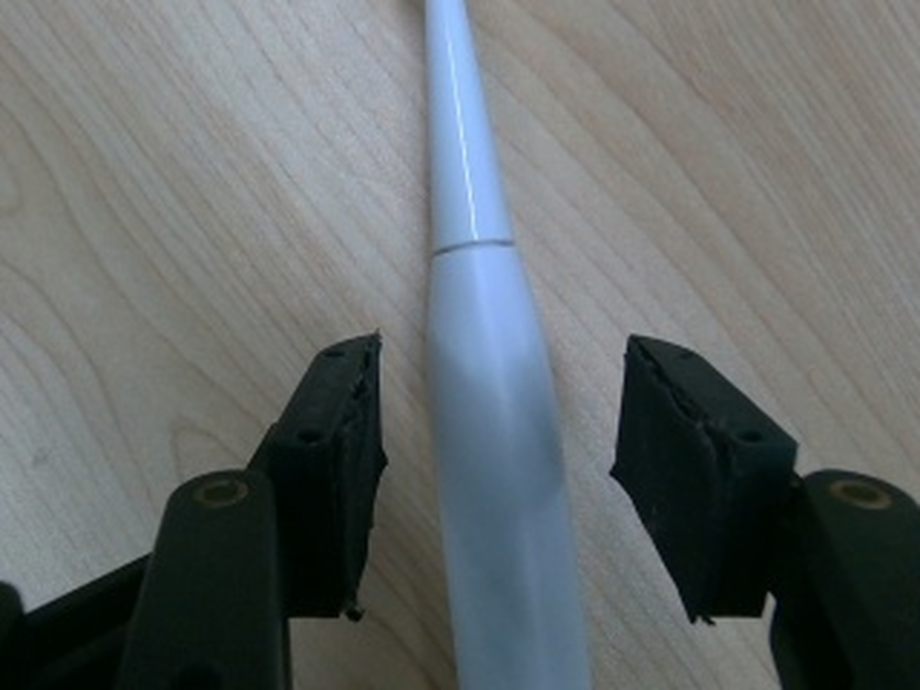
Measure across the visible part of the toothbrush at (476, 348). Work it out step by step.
Physical size ≈ 1.8 cm
Endpoints: (428, 354), (542, 340)
Size in the image = sqrt((542 - 428)^2 + (354 - 340)^2) = 115 px
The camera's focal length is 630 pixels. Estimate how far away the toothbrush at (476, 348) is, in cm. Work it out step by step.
Distance = focal length * physical size / size in the image = 630 * 1.8 / 115 = 9.9 cm
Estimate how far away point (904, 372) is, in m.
0.140
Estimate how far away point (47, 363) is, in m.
0.122
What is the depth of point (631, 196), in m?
0.134
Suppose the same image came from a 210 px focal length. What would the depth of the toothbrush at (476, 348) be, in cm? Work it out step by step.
Distance = focal length * physical size / size in the image = 210 * 1.8 / 115 = 3.3 cm
